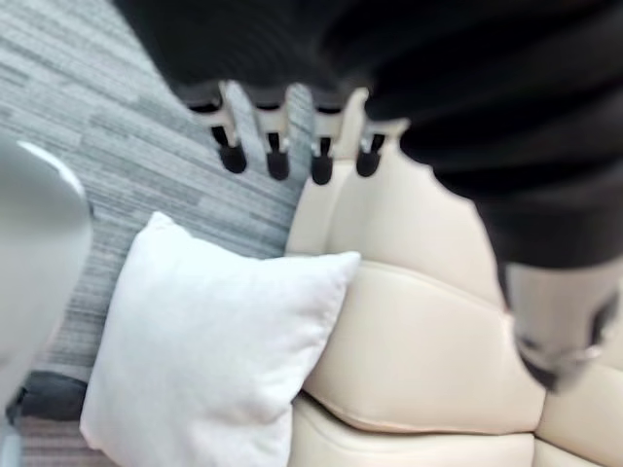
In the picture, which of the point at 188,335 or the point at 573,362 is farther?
the point at 188,335

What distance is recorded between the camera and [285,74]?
68 mm

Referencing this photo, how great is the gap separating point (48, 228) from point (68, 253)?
0.028m

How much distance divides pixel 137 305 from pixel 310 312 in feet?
0.861

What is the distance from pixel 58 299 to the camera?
0.214 meters

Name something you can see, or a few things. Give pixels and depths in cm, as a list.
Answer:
- white cushion (204, 361): 33.9 cm

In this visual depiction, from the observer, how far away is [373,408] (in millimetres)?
334

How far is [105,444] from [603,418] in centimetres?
89.0

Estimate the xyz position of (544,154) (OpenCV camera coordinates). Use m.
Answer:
(0.050, -0.020, 0.065)

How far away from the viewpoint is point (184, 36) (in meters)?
0.060

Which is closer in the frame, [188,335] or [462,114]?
[462,114]

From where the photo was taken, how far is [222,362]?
1.092 ft

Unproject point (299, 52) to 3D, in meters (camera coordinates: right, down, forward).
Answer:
(-0.004, -0.038, 0.059)

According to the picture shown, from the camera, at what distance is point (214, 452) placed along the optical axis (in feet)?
1.040

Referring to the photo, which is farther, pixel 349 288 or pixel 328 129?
pixel 349 288

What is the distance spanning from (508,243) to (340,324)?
295 millimetres

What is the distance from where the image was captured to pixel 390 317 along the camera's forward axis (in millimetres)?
350

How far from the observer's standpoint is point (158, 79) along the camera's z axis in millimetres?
547
